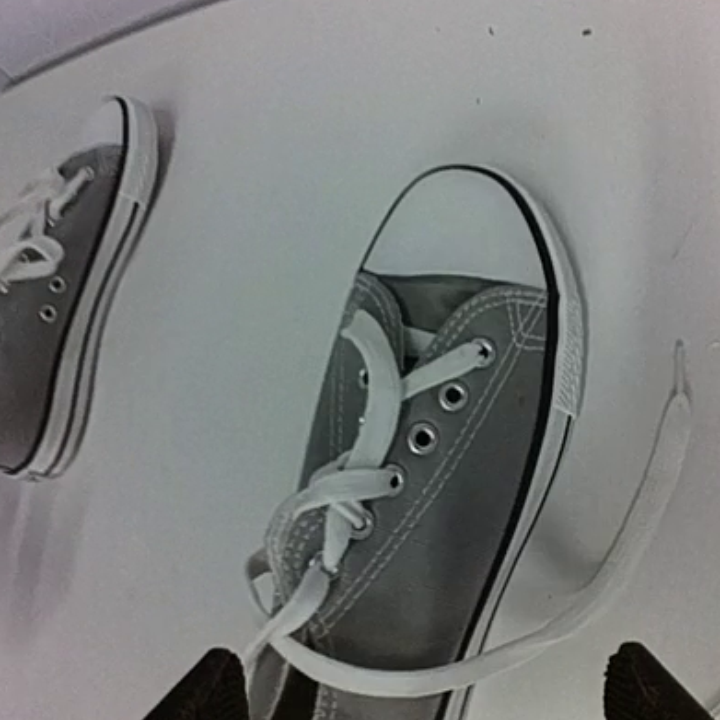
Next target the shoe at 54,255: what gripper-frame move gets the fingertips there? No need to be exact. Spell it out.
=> Twenty centimetres left / one centimetre up / twenty-two centimetres forward
